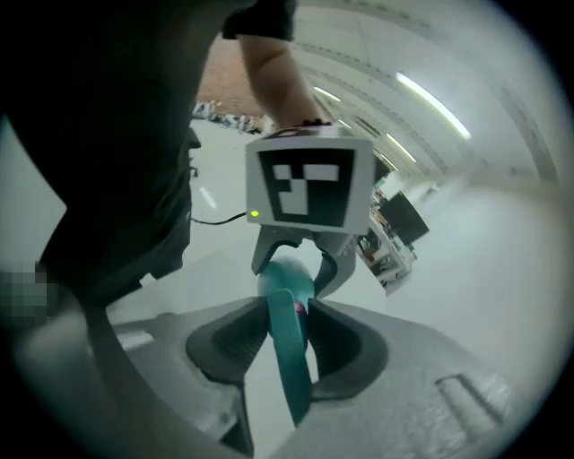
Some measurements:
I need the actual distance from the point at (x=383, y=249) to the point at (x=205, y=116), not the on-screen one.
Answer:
Around 488.3 cm.
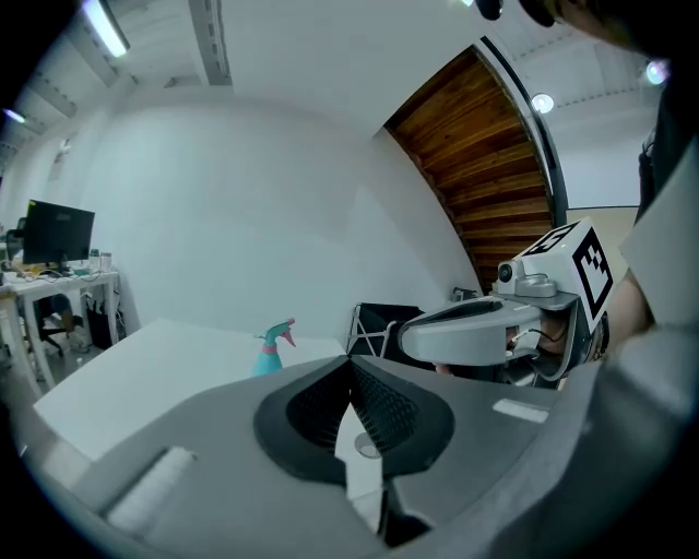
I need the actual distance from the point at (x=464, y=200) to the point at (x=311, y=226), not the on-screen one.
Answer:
Around 175.4 cm.
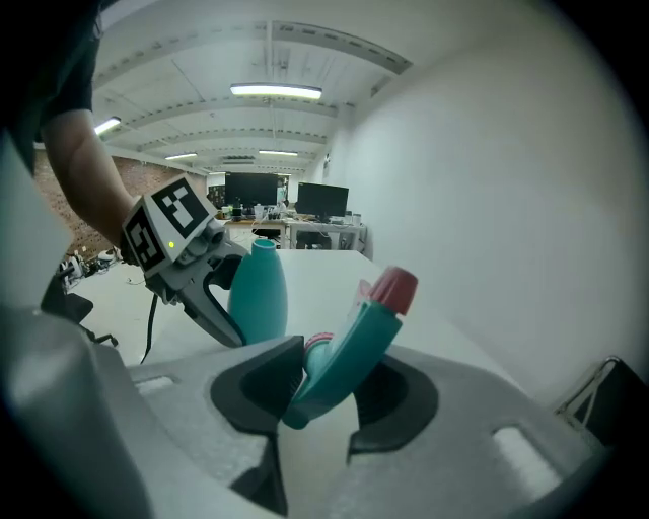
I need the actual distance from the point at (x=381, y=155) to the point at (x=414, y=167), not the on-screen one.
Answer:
Around 56.3 cm.
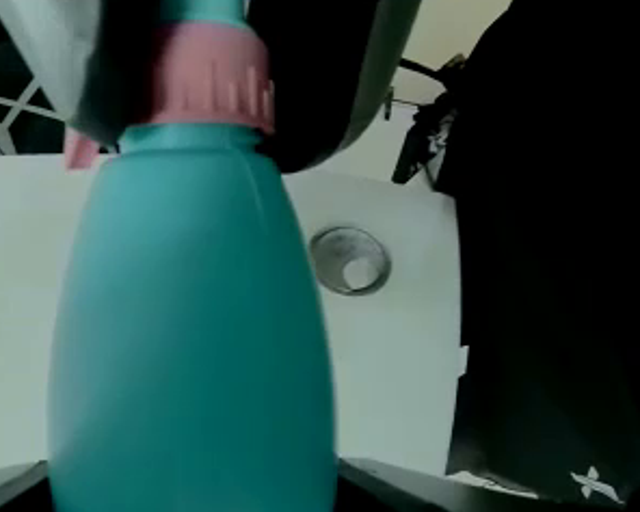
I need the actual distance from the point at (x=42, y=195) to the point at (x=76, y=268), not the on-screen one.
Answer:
Around 34.9 cm.
